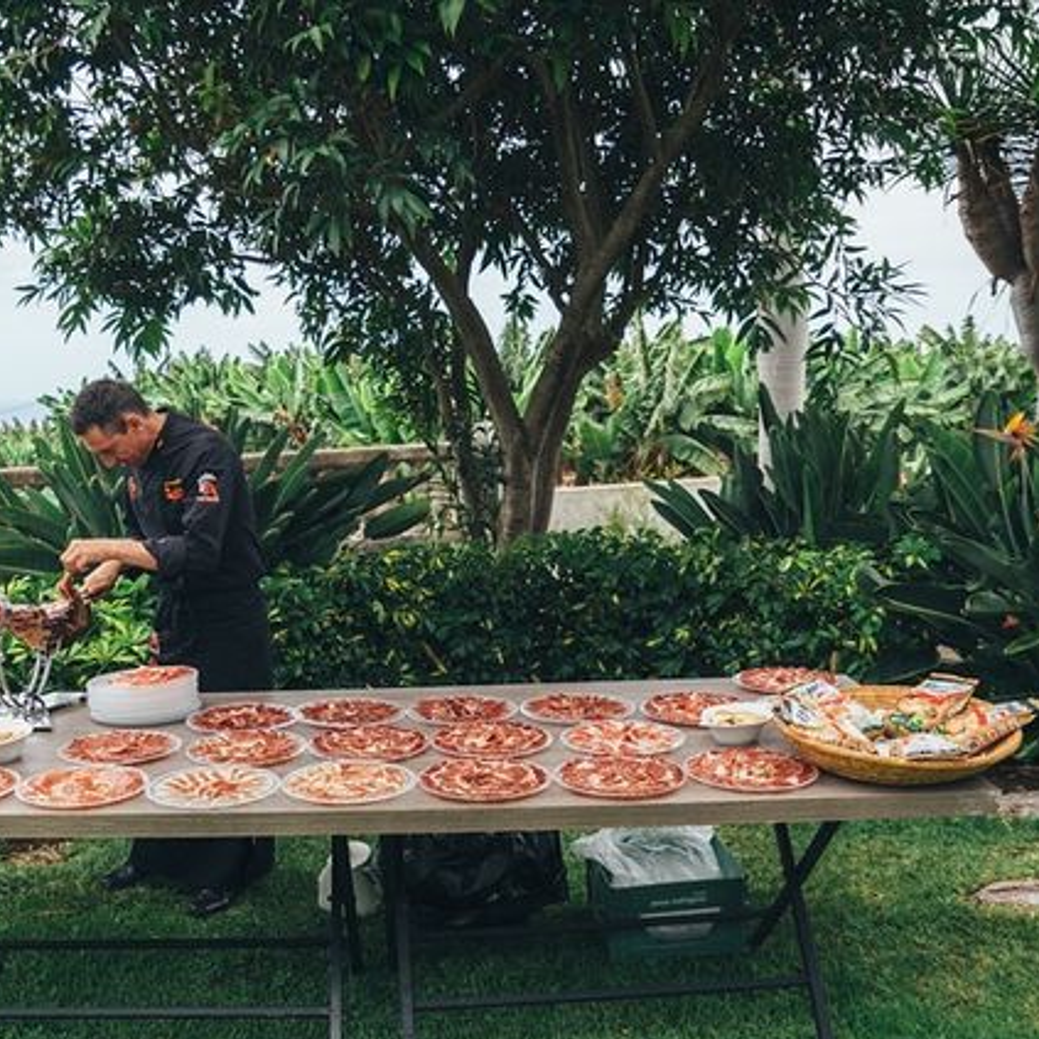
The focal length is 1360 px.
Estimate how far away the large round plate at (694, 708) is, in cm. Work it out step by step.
Edge pixels: (644, 702), (732, 702)
Physical size ≈ 27.2 cm
Size in the image = 732 - 644 = 88 px
Distance = focal length × physical size / size in the image = 1360 × 27.2 / 88 = 420.4 cm
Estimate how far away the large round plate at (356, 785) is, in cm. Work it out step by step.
Edge pixels: (283, 783), (414, 783)
Physical size ≈ 34.3 cm
Size in the image = 414 - 283 = 131 px
Distance = focal length × physical size / size in the image = 1360 × 34.3 / 131 = 356.1 cm
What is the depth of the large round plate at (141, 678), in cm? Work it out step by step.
Edge pixels: (89, 682), (195, 671)
Physical size ≈ 33.6 cm
Size in the image = √((195 - 89)² + (682 - 671)²) = 107 px
Distance = focal length × physical size / size in the image = 1360 × 33.6 / 107 = 427.1 cm
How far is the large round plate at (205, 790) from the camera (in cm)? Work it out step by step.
Edge pixels: (147, 787), (279, 786)
Physical size ≈ 34.7 cm
Size in the image = √((279 - 147)² + (787 - 786)²) = 132 px
Distance = focal length × physical size / size in the image = 1360 × 34.7 / 132 = 357.5 cm
